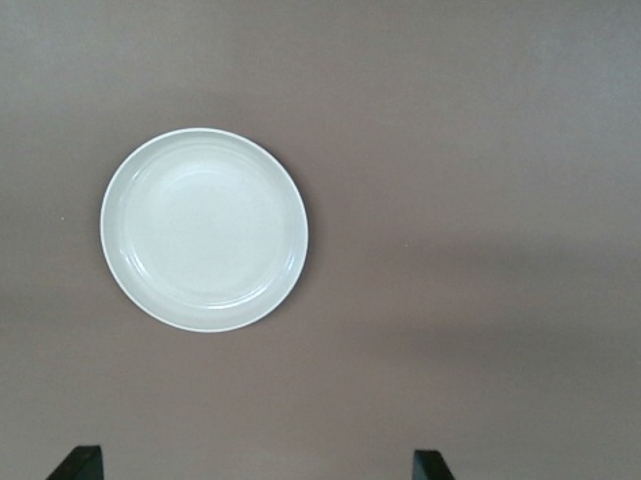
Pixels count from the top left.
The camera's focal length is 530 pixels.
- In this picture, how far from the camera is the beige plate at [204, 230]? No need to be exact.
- 52 cm.
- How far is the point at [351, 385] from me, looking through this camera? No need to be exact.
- 57 cm.
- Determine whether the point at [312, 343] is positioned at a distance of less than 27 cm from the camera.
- No.
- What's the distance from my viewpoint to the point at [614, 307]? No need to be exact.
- 55 cm.
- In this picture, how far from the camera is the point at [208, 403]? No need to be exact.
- 57 cm.
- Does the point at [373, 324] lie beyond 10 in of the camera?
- Yes.
